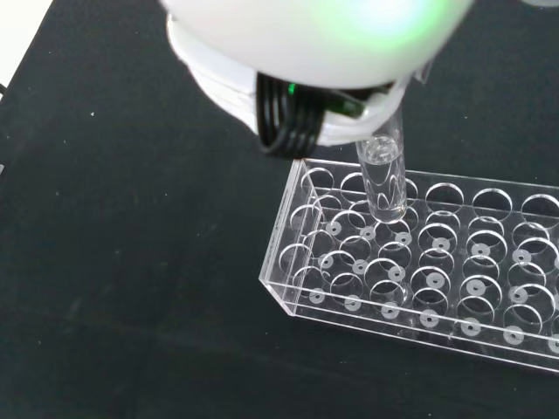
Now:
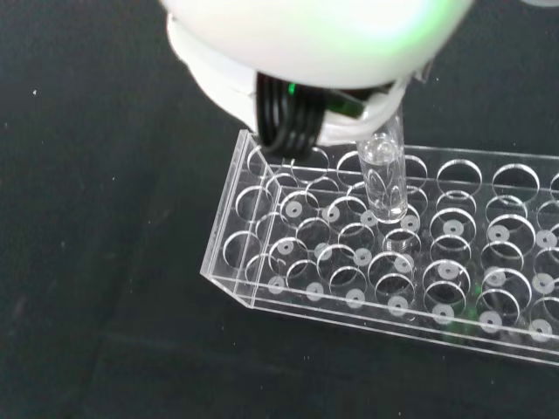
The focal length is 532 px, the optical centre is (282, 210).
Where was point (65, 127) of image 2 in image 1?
[121, 147]
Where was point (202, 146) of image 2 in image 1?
[248, 168]
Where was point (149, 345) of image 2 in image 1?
[198, 346]
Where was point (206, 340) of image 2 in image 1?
[251, 344]
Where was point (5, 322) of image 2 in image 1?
[62, 322]
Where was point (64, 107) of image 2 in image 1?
[120, 128]
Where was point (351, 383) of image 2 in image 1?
[385, 387]
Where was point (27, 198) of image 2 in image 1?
[84, 209]
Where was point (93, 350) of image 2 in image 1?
[145, 349]
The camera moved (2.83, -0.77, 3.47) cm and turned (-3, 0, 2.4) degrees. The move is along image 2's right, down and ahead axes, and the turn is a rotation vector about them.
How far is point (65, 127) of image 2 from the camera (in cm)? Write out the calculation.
In image 1: (121, 147)
Lens distortion: small
Without the rotation = (121, 147) rotated by (3, 0, -2.4) degrees = (117, 125)
Shift in x = 117 − 65 = 52 px
Pixels from centre = 117 − 282 = -165 px
Depth = (focal length × move right − pixels from centre × move ahead) ÷ shift = (532 × 2.83 − (-165) × 3.47) ÷ 52 = (1505.56 − (-572.55)) ÷ 52 = 2078.11 ÷ 52 = 40.0 cm
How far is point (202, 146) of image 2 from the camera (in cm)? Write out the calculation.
In image 1: (248, 168)
Lens distortion: small
Without the rotation = (248, 168) rotated by (3, 0, -2.4) degrees = (245, 141)
Shift in x = 245 − 202 = 43 px
Pixels from centre = 245 − 282 = -37 px
Depth = (focal length × move right − pixels from centre × move ahead) ÷ shift = (532 × 2.83 − (-37) × 3.47) ÷ 43 = (1505.56 − (-128.39)) ÷ 43 = 1633.95 ÷ 43 = 38.0 cm
